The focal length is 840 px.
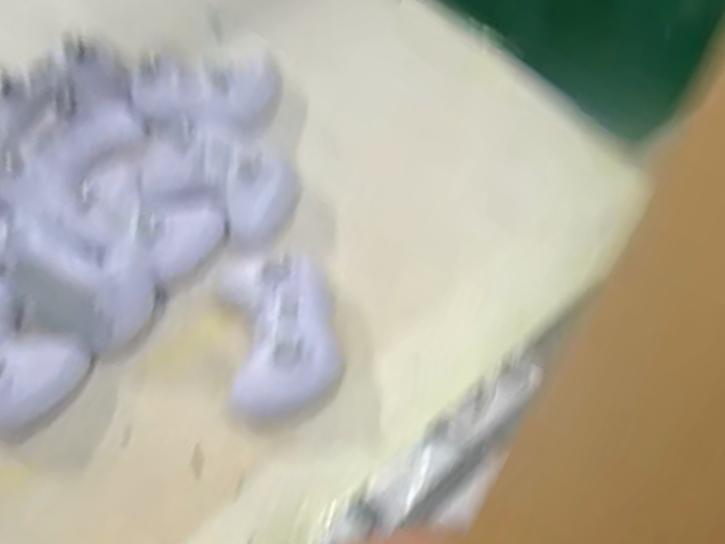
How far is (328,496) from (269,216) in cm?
20.3

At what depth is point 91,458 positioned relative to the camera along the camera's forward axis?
22.40 inches

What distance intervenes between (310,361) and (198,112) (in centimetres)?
22.3

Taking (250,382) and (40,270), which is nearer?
(250,382)

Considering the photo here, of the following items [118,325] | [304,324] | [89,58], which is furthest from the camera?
[89,58]

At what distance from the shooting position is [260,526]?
20.21 inches

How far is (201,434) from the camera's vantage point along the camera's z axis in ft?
1.80

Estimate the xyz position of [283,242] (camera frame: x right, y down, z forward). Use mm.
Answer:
(-54, -21, 607)

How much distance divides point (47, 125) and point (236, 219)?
174mm

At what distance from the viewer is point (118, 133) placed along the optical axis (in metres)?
0.68

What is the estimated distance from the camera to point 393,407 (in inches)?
21.20

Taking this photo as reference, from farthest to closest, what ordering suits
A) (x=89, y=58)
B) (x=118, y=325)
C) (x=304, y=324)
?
(x=89, y=58), (x=118, y=325), (x=304, y=324)

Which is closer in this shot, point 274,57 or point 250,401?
point 250,401

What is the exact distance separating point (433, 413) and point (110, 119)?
1.123 ft

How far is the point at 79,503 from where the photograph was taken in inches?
22.01

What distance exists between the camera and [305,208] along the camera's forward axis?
2.037ft

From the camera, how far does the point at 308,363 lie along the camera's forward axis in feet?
1.71

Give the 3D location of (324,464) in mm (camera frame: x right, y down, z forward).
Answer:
(-22, 117, 526)

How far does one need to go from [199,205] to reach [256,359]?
13.9 cm

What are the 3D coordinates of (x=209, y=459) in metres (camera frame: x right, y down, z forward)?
(-0.092, 0.115, 0.540)

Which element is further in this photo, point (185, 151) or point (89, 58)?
point (89, 58)

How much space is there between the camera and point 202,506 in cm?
52.6
